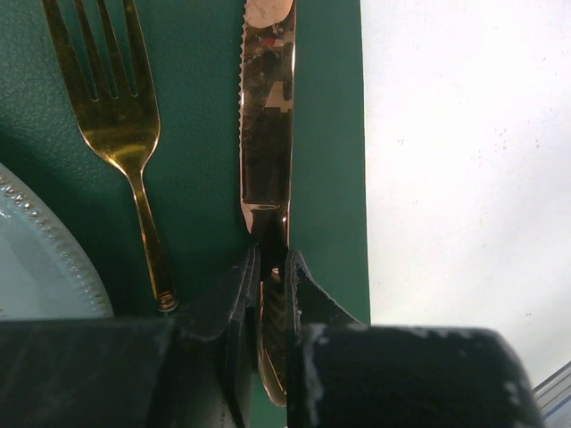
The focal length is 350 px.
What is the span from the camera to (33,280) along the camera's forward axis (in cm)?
9.9

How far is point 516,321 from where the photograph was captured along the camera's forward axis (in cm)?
29.3

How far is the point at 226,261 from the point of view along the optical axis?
0.143 meters

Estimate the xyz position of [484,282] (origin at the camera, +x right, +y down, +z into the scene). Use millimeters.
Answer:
(138, 46, 245)

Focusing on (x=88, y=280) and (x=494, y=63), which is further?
(x=494, y=63)

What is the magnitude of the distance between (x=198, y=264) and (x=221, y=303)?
55mm

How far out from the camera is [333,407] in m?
0.029

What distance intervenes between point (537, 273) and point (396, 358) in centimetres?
31.5

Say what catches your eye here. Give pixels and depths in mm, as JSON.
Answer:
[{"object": "coppery knife", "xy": [265, 116], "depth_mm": 124}, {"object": "gold fork", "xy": [116, 116], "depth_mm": 103}]

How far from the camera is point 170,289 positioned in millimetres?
132

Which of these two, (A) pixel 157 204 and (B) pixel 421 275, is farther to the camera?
(B) pixel 421 275

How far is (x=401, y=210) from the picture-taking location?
18.1 centimetres

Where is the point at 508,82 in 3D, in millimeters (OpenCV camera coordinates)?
(116, -71, 182)

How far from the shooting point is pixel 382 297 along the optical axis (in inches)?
7.86

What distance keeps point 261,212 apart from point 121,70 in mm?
66

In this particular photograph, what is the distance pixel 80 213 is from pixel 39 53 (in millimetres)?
47

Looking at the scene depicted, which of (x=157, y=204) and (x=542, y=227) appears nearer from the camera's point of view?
(x=157, y=204)

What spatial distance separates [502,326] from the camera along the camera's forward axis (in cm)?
28.5
